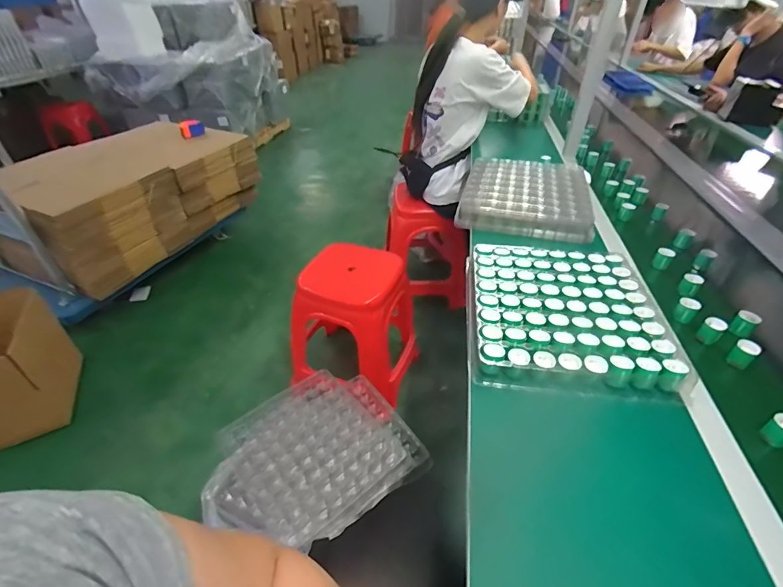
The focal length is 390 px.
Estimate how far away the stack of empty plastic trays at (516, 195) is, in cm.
103.8
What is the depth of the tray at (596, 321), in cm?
68.6
